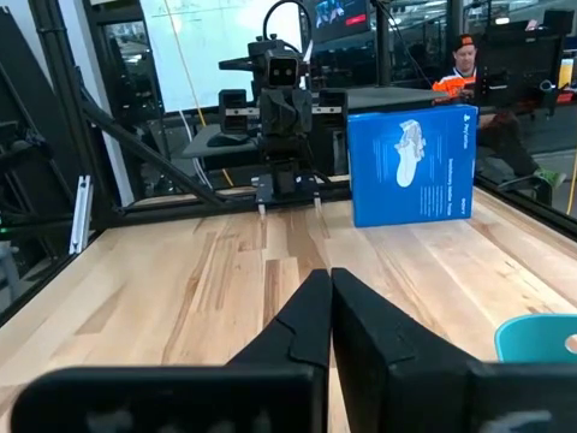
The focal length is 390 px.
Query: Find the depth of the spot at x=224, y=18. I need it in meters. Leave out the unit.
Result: 2.83
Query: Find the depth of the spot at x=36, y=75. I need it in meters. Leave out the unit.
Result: 2.90
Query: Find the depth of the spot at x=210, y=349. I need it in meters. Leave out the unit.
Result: 0.38
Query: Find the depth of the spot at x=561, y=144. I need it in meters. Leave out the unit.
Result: 3.39
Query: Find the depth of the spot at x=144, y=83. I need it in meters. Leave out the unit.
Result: 3.42
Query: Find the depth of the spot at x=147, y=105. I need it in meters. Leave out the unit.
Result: 3.48
